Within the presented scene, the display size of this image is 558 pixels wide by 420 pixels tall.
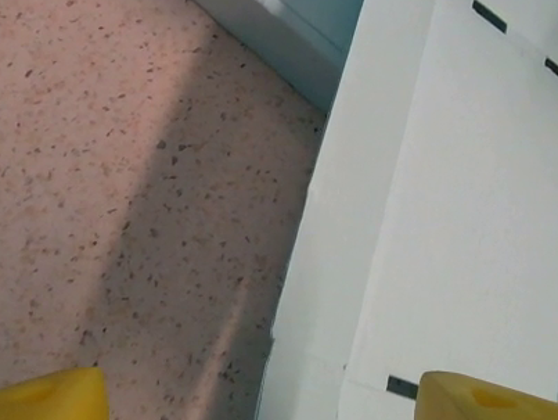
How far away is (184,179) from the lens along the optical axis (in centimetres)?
22.5

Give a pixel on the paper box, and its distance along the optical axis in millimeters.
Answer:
(488, 215), 204 millimeters

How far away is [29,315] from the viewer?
20.7 centimetres

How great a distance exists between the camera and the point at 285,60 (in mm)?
222

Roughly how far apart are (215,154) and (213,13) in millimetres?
67

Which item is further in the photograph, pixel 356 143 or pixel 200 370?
pixel 200 370

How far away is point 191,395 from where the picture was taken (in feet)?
0.666

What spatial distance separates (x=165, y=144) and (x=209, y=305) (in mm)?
71

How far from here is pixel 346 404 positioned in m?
0.161

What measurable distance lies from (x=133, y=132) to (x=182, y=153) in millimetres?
23

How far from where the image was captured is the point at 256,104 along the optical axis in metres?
0.236

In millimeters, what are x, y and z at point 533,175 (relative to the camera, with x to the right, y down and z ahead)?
(102, -14, 219)

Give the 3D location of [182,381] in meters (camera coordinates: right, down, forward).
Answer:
(-0.037, 0.065, 0.204)

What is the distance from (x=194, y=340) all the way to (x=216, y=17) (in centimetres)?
14.2

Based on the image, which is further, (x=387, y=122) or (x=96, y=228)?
(x=96, y=228)

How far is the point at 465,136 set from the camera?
20.1cm

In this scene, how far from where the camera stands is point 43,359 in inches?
7.98

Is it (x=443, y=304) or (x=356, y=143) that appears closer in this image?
(x=356, y=143)
